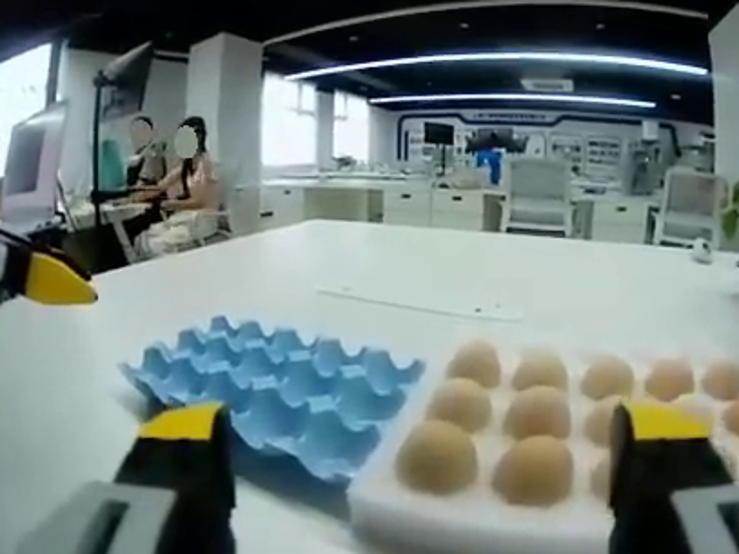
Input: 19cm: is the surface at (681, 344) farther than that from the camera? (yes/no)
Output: yes
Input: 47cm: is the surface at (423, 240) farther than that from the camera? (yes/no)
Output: yes
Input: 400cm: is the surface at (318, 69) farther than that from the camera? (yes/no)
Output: yes
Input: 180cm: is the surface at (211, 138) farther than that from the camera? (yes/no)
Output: yes
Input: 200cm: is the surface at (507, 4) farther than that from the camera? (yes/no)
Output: yes
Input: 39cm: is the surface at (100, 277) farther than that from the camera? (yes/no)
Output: yes
